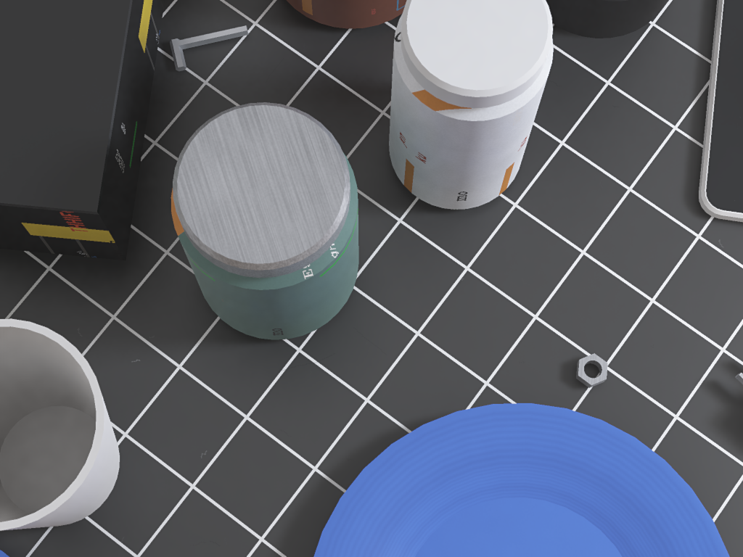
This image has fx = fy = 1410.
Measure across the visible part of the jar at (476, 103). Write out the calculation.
True span ≈ 6.2 cm
Opposite edges: (391, 99), (538, 106)
Span in the image = √((538 - 391)² + (106 - 99)²) = 147 px
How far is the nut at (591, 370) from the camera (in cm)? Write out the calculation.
True span ≈ 1.5 cm
Opposite edges: (578, 360), (604, 380)
Span in the image = √((604 - 578)² + (380 - 360)²) = 33 px
Depth = focal length · true span / span in the image = 1410 · 1.5 / 33 = 64.1 cm
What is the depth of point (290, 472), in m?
0.63
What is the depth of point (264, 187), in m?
0.55
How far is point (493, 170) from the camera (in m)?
0.61
